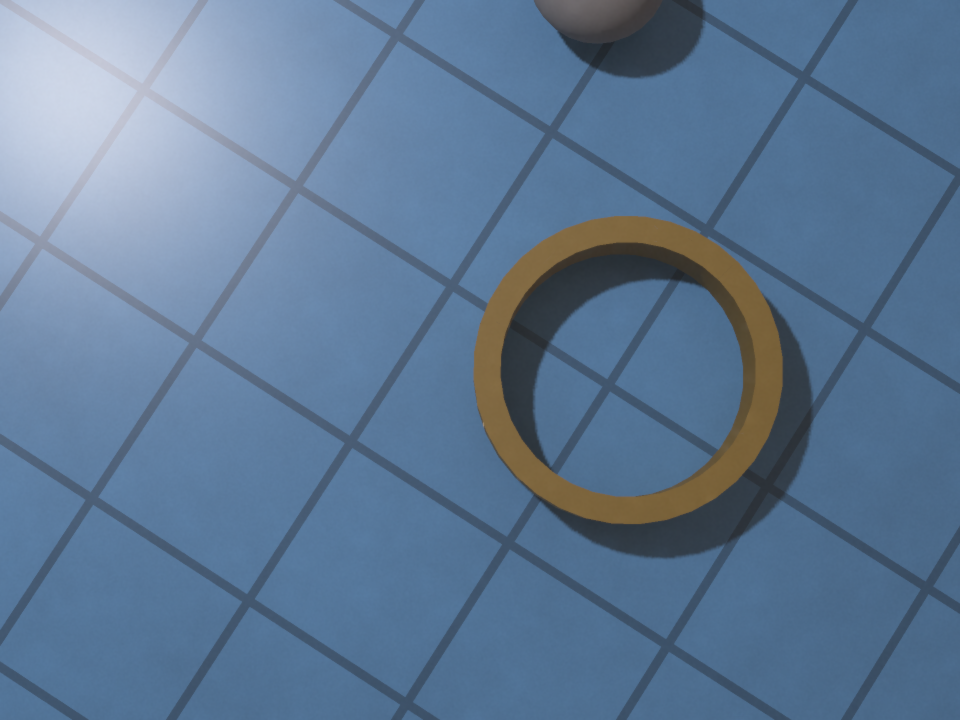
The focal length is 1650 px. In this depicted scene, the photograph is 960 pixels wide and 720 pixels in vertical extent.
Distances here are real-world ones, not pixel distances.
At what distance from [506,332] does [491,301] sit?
1.5 centimetres

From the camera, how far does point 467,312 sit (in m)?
0.516

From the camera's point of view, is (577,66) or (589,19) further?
(577,66)

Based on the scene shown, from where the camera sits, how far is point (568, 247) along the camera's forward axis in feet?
1.619

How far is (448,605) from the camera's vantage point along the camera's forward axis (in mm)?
508

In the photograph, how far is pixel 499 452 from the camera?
488 millimetres

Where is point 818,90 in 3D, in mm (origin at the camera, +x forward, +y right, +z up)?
(522, 107, 85)

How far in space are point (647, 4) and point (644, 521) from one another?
0.505ft

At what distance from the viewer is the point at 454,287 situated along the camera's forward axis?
20.34 inches

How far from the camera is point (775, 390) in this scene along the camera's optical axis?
490 mm

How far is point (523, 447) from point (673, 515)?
0.159ft

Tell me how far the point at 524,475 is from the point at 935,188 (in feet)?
0.526

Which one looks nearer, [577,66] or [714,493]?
[714,493]

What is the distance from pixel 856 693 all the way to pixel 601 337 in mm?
134

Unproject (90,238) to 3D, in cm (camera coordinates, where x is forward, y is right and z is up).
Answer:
(51.8, -12.2, 3.8)

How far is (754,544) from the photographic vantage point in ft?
1.672

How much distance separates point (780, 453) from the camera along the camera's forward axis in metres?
0.512

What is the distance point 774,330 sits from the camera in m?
0.491

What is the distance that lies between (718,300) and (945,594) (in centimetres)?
11.4

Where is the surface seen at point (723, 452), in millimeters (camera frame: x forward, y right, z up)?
(492, 73, -28)
